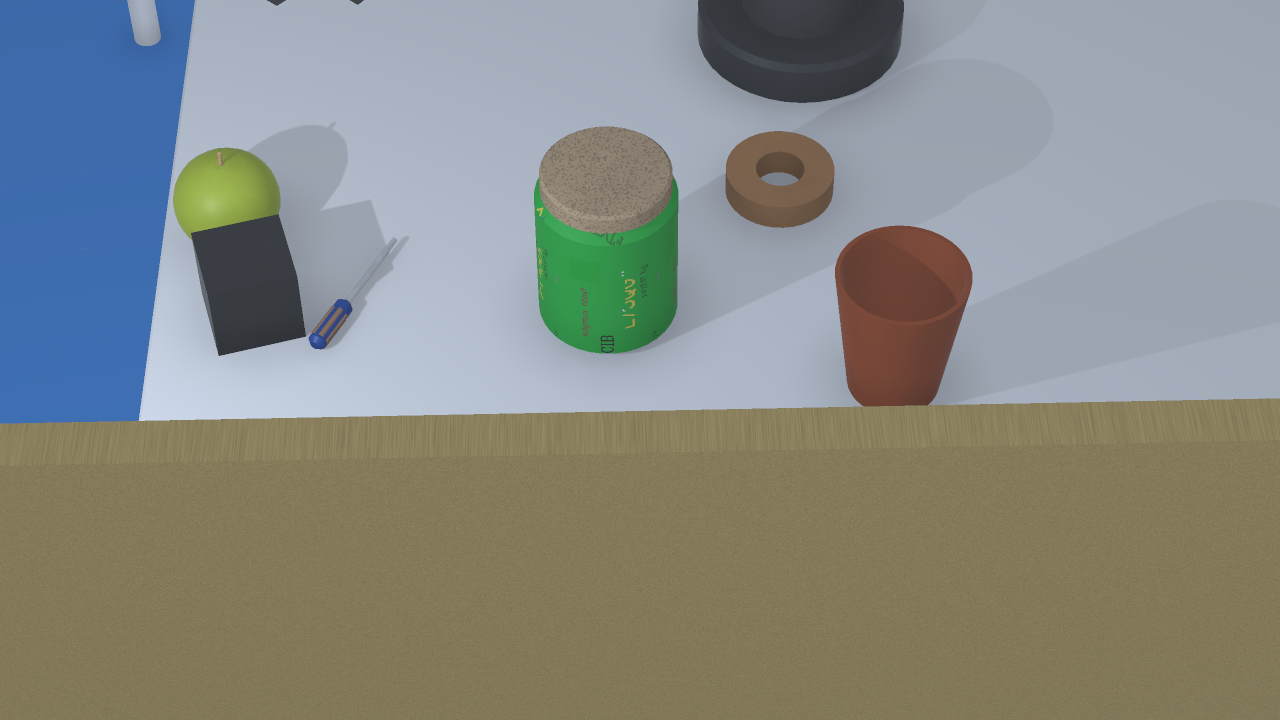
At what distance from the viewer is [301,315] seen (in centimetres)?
166.4

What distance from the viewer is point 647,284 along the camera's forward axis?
1625 mm

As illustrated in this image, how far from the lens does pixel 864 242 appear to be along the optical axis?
5.265 feet

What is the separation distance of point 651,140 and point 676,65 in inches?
9.34

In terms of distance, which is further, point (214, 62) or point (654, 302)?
point (214, 62)

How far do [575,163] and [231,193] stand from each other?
0.762ft

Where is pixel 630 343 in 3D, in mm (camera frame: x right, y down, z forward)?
(-6, -10, 1658)

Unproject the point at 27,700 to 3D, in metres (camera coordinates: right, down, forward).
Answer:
(-0.247, 0.137, 1.077)

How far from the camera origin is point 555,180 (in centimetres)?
159.8

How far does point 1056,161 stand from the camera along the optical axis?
70.14 inches

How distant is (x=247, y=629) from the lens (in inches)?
41.11

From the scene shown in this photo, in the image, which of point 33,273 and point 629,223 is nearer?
point 629,223

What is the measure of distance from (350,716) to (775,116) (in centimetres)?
81.3

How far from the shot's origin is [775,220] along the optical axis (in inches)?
68.37

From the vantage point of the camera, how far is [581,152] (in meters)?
1.613

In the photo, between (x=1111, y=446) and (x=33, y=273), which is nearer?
(x=1111, y=446)

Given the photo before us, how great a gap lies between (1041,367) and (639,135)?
290mm
